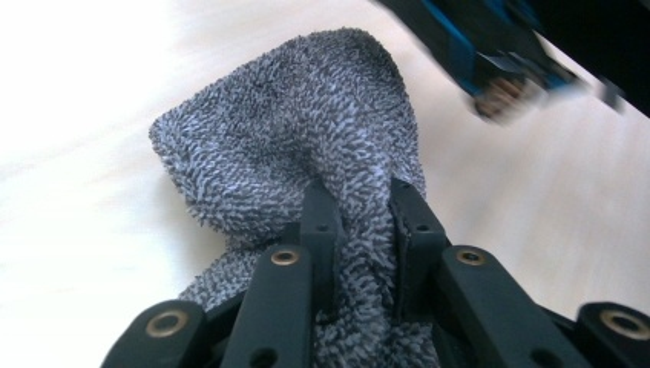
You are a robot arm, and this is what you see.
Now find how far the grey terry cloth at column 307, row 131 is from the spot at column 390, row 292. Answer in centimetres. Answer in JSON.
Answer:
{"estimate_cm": 4.5}
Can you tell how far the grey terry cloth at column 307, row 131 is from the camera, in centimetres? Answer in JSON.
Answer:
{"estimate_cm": 8.7}
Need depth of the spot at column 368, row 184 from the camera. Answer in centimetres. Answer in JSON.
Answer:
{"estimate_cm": 7.6}
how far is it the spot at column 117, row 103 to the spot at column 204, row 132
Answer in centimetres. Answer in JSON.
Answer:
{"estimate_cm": 7.7}
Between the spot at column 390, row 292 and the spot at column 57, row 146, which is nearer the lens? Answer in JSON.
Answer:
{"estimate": "spot at column 390, row 292"}
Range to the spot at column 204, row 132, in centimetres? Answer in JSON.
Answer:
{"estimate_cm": 10.4}
